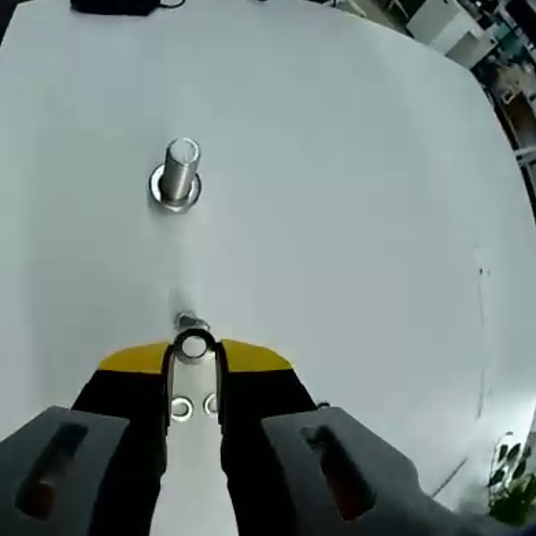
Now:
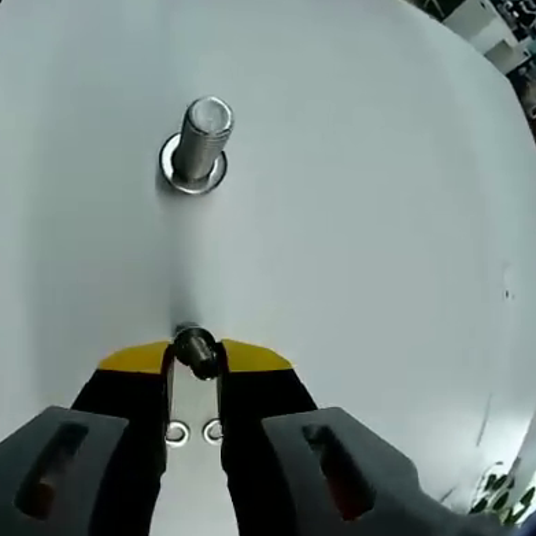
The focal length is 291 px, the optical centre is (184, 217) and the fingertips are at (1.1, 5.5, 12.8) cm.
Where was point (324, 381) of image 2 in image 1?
[322, 376]
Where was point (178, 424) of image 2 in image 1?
[182, 399]
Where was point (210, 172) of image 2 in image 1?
[189, 191]
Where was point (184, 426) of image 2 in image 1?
[187, 400]
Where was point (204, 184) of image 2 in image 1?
[185, 202]
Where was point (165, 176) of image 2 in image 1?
[155, 198]
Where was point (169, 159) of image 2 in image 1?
[156, 185]
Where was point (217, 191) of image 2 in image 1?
[196, 207]
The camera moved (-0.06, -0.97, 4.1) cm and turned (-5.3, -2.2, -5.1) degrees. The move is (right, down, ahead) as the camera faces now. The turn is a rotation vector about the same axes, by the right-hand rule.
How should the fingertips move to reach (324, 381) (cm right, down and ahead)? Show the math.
Match in image 1: (322, 376)
Lens distortion: too large to triangulate
Depth ~ 15.3 cm
Right of the camera ~ 9.2 cm
Down from the camera ~ 10.9 cm
From the fingertips = (right, down, depth) - fingertips = (9.2, 10.9, 15.3) - (1.1, 5.5, 12.8) = (8.1, 5.4, 2.5) cm
Would the fingertips close on that exact spot? no
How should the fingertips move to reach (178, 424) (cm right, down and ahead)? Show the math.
Match in image 1: (182, 399)
Lens distortion: too large to triangulate
Depth ~ 13.8 cm
Right of the camera ~ -0.3 cm
Down from the camera ~ 12.1 cm
From the fingertips = (right, down, depth) - fingertips = (-0.3, 12.1, 13.8) - (1.1, 5.5, 12.8) = (-1.4, 6.6, 1.0) cm
Would the fingertips close on that exact spot? no
